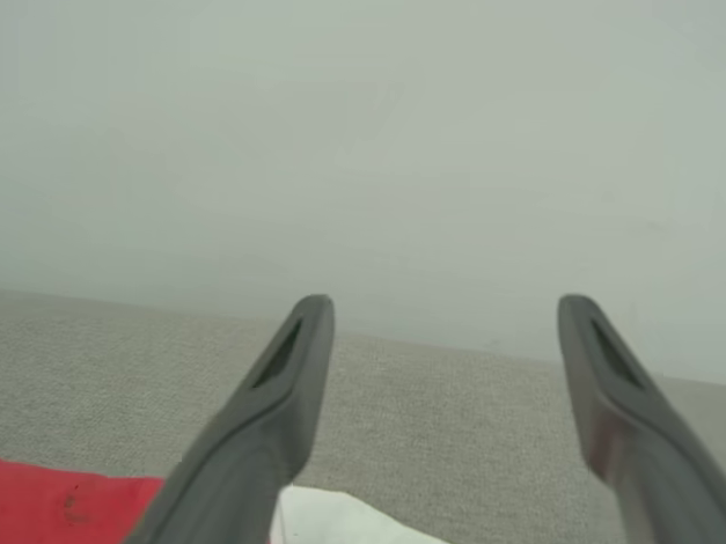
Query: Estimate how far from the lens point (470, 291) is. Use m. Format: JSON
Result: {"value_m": 0.631}
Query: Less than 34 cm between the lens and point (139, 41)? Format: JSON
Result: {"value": false}
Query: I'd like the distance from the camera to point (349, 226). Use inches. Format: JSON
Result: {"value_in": 25.1}
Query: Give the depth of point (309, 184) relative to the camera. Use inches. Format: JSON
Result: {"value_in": 24.9}
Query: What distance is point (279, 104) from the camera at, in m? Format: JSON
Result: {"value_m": 0.607}
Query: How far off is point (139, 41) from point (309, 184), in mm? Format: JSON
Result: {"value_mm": 226}
